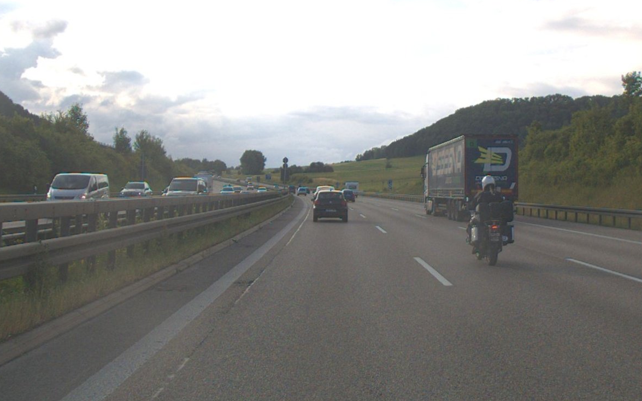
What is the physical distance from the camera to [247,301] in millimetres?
12179

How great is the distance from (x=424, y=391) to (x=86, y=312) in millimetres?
4992

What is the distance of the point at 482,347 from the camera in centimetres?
855

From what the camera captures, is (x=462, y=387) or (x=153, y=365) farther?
(x=153, y=365)

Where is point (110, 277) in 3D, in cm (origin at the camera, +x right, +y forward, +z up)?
(-293, 1245, -102)

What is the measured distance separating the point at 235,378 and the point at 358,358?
132 cm

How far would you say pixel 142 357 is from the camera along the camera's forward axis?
818 centimetres

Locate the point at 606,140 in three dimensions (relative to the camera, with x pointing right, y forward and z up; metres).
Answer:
(25.90, 78.74, 5.13)

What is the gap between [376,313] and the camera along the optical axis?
1102 centimetres

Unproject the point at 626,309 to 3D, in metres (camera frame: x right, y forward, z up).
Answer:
(3.99, 11.37, -1.36)

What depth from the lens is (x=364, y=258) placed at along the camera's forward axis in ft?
64.6

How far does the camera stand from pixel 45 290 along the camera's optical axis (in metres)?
9.77

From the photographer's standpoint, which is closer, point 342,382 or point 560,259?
point 342,382

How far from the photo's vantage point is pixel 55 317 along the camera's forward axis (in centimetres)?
955

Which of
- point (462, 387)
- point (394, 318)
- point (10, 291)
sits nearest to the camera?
point (462, 387)

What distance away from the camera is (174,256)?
683 inches

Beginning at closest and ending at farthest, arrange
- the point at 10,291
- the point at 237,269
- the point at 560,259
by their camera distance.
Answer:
the point at 10,291, the point at 237,269, the point at 560,259

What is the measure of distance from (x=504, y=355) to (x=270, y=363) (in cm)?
221

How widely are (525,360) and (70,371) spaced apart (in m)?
4.00

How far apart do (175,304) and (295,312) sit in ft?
5.64

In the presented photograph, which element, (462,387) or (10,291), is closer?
(462,387)

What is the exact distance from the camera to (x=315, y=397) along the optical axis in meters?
6.57

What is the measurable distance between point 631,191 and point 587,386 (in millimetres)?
48609
